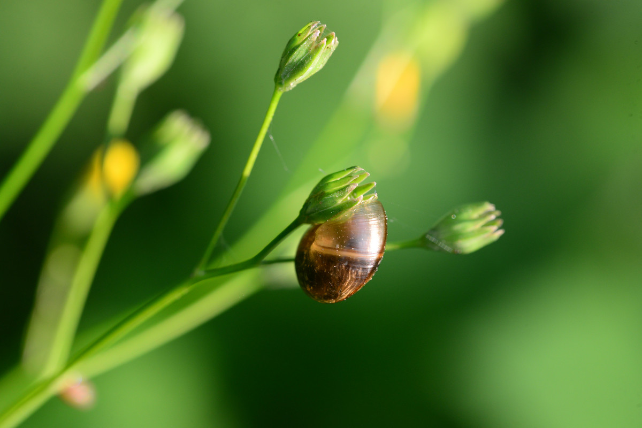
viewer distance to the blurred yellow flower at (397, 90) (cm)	7.5
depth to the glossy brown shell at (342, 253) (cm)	4.4
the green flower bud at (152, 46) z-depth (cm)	6.0
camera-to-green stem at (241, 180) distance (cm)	4.4
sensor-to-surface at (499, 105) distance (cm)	8.8
